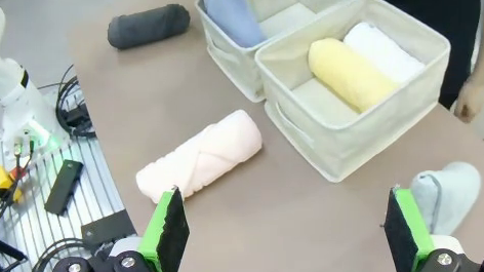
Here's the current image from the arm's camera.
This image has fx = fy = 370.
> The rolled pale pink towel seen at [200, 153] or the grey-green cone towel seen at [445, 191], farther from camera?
the rolled pale pink towel
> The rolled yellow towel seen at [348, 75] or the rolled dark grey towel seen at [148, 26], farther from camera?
the rolled dark grey towel
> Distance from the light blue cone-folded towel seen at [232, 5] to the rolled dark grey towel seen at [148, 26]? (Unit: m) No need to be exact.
0.27 m
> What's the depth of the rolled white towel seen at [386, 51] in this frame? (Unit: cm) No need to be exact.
68 cm
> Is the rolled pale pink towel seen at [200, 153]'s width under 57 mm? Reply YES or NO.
NO
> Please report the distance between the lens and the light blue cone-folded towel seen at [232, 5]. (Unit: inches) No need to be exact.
28 in
